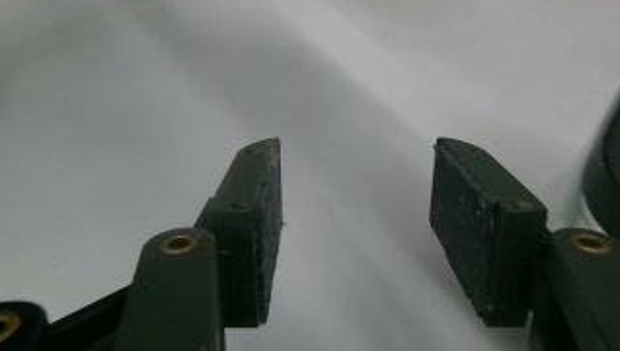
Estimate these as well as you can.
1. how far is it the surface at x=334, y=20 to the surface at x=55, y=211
approx. 18.1cm
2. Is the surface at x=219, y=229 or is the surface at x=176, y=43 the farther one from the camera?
the surface at x=176, y=43
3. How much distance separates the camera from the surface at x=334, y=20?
approx. 24.1cm
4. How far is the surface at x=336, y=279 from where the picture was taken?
approx. 16.7cm
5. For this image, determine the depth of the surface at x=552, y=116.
approx. 17.9cm
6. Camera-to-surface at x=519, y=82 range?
approx. 19.1cm
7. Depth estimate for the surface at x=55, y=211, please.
approx. 21.9cm
